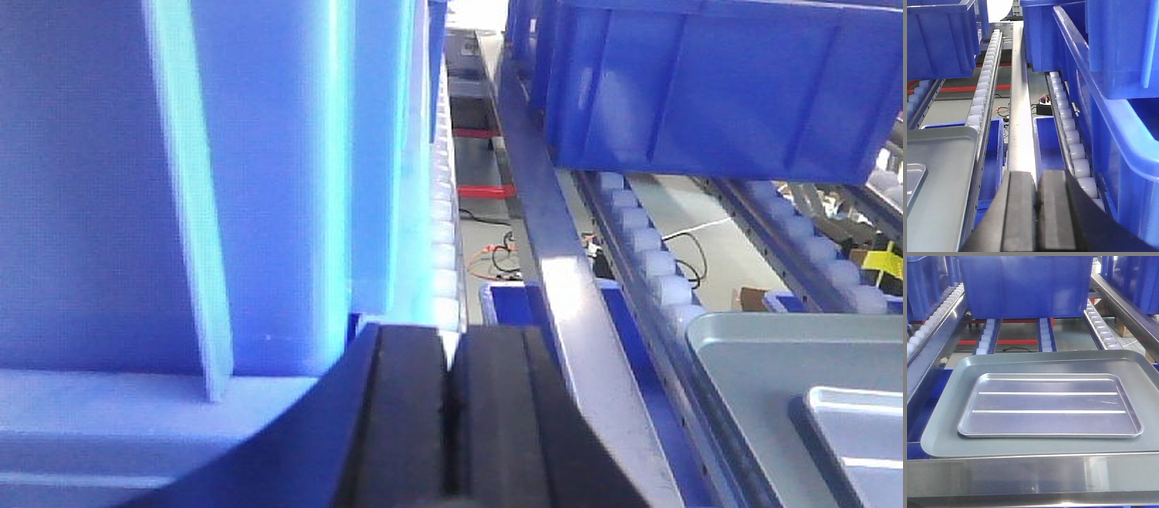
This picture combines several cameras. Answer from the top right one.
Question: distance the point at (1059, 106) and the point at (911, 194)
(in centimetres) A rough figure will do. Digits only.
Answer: 31

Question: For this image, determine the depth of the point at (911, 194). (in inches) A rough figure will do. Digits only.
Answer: 13

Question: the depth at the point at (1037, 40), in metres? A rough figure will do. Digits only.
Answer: 0.60

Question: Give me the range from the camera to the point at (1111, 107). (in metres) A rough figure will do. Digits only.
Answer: 0.20

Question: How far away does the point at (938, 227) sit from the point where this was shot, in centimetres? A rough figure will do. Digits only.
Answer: 29

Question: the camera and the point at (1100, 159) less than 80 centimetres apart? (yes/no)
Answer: Yes.

